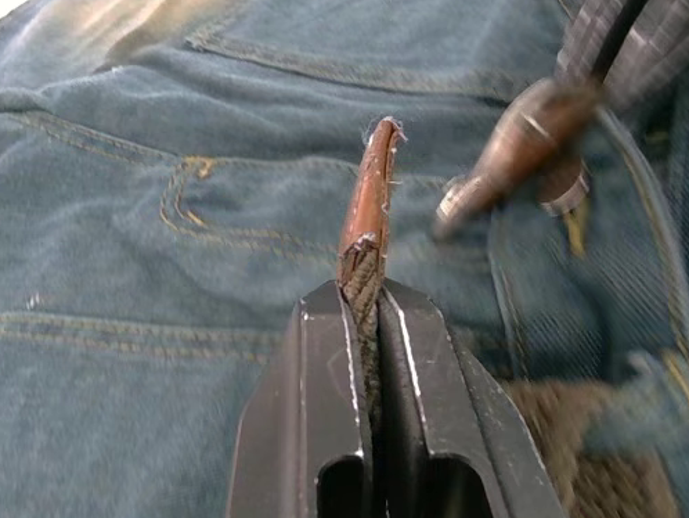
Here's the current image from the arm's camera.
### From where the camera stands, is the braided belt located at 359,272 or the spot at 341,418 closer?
The spot at 341,418

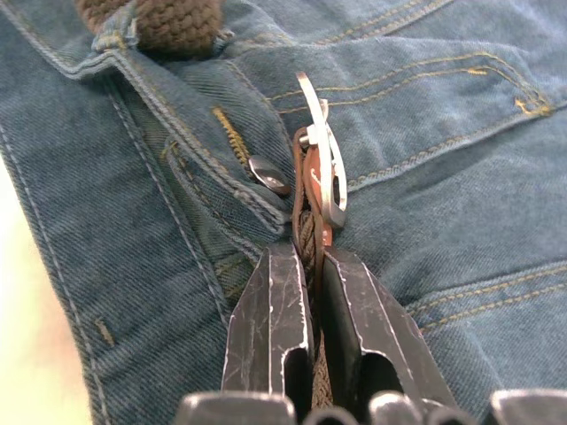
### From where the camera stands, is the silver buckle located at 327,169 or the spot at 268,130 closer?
The silver buckle located at 327,169

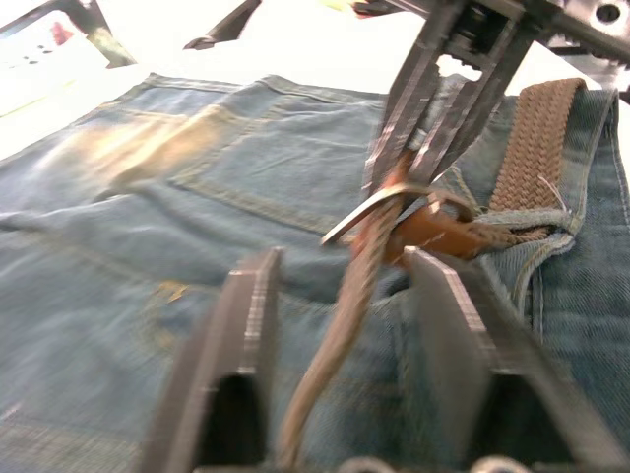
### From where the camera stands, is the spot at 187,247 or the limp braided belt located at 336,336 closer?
The limp braided belt located at 336,336

